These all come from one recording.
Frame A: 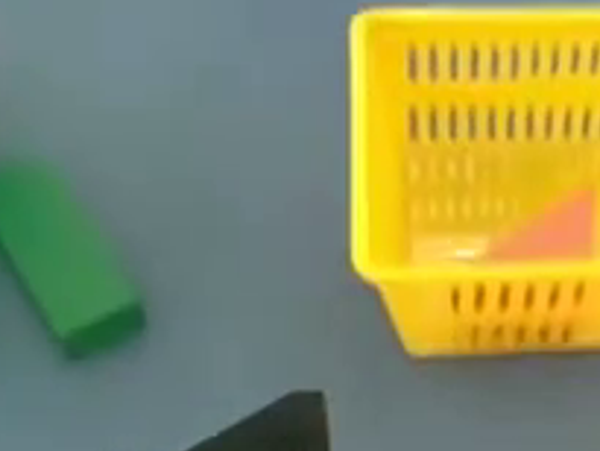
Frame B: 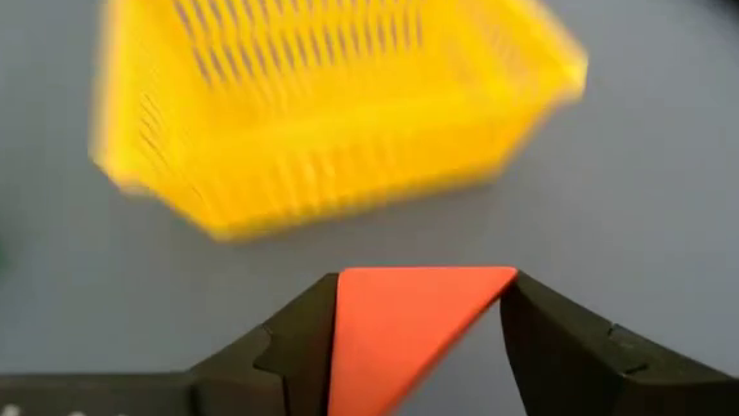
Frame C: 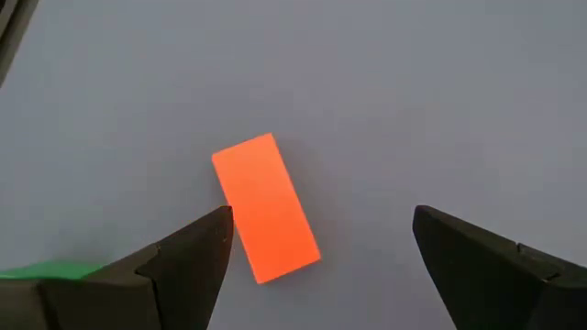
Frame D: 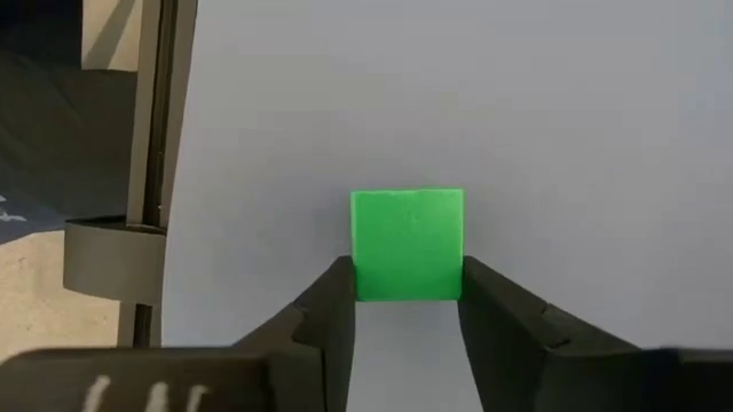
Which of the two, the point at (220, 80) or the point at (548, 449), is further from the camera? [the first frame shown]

The point at (220, 80), I'd say.

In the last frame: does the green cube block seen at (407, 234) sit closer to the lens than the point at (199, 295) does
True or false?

True

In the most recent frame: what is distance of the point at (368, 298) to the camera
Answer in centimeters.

9.9 centimetres or so.

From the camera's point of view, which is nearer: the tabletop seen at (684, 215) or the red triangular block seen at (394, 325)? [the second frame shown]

The red triangular block sits closer.

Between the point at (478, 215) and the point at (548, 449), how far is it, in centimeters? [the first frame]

~9.4 centimetres

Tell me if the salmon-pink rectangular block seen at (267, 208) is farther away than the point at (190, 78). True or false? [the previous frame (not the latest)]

False

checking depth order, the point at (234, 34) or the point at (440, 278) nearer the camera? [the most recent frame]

The point at (440, 278), it seems.

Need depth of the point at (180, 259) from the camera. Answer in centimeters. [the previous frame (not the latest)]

Maybe 6.8 centimetres.

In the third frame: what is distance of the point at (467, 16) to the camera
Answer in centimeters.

It's 16.5 centimetres away.

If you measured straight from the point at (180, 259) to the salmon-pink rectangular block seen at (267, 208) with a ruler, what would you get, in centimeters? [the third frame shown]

6.0 centimetres

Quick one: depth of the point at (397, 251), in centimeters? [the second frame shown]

It's about 16.2 centimetres away.

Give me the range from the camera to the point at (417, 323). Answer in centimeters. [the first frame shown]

Looks like 27.2 centimetres.

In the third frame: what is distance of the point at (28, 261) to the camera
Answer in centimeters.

Estimated at 14.7 centimetres.

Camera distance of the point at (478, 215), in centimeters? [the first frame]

The camera is 32.9 centimetres from the point at (478, 215).

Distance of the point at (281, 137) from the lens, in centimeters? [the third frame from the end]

Depth: 12.2 centimetres.

